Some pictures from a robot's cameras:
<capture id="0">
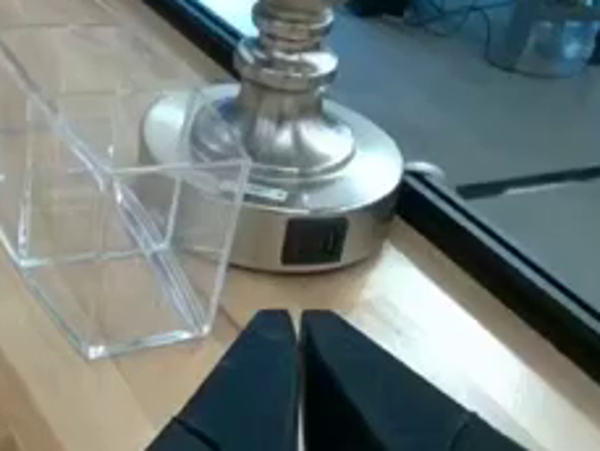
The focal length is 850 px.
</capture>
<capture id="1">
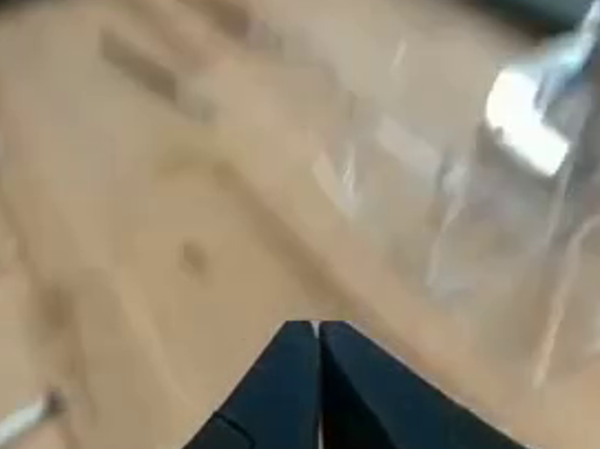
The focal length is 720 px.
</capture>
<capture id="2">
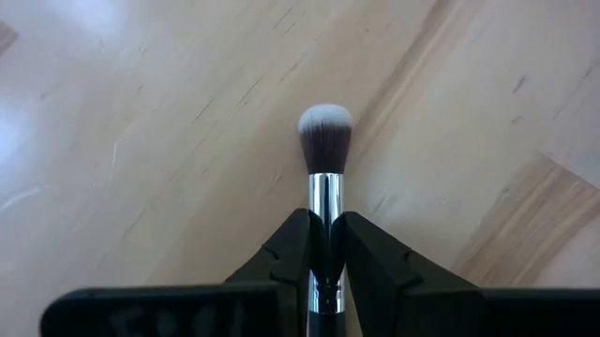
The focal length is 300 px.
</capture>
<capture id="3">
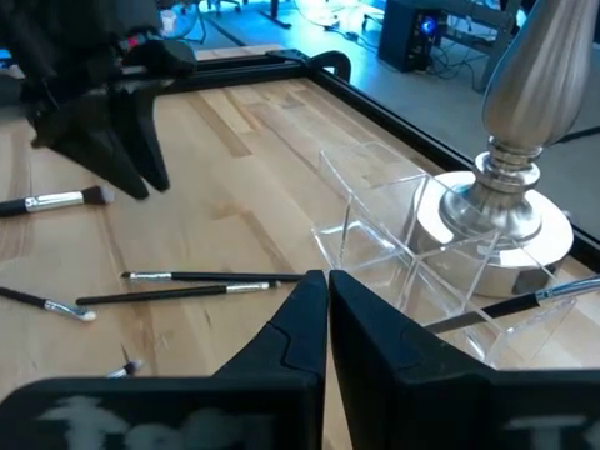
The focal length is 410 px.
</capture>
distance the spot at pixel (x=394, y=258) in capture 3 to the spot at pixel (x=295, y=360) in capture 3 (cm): 29
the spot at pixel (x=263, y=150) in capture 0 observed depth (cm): 38
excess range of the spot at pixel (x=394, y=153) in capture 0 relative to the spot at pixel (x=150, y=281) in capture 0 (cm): 6
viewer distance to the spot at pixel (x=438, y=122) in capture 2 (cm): 9
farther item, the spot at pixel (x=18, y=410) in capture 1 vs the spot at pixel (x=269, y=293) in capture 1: spot at pixel (x=269, y=293) in capture 1
